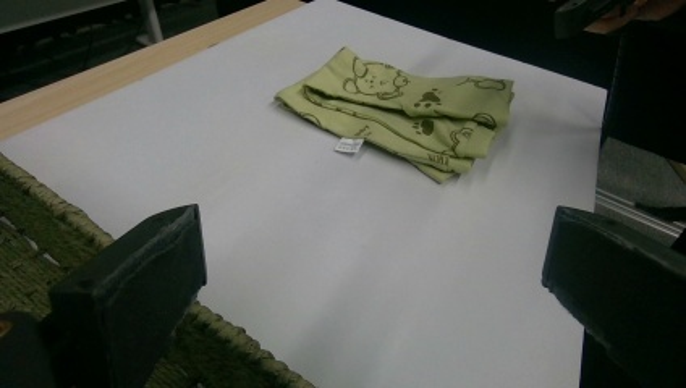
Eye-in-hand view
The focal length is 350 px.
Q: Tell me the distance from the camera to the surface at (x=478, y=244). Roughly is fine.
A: 12 inches, roughly.
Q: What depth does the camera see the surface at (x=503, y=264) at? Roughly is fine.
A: Roughly 11 inches from the viewpoint.
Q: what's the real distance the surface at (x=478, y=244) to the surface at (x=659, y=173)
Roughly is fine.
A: Straight line: 65 inches.
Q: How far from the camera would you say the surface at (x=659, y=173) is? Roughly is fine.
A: 57 inches, roughly.
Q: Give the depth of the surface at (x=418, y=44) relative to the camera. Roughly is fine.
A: Its depth is about 22 inches.
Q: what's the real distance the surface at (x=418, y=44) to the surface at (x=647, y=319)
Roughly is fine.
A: roughly 22 inches
